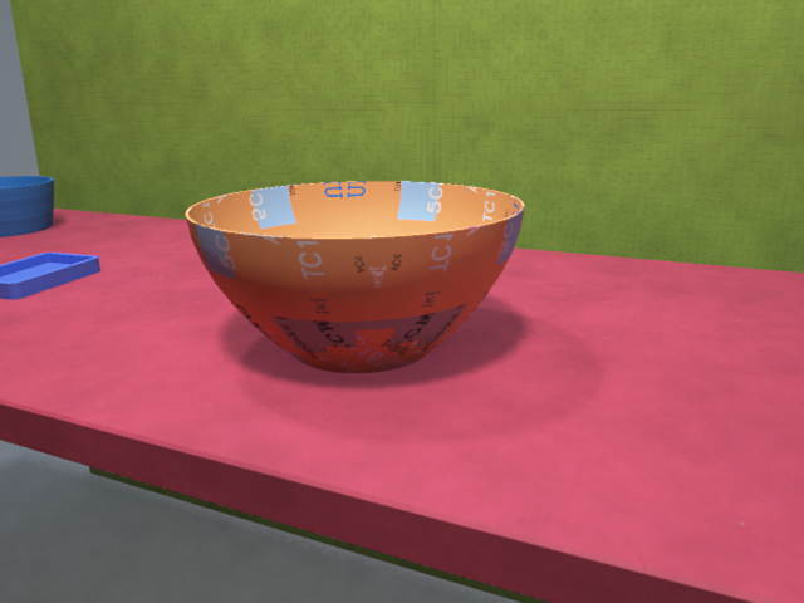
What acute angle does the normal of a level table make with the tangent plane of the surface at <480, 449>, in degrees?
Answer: 90
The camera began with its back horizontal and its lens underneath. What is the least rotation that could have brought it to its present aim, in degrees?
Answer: 72
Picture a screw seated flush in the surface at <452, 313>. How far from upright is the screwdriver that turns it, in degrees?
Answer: 56
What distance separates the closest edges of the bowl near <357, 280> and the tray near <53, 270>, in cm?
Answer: 24.2
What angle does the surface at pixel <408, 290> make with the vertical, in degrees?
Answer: 25
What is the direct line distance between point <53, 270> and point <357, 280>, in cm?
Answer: 41.9
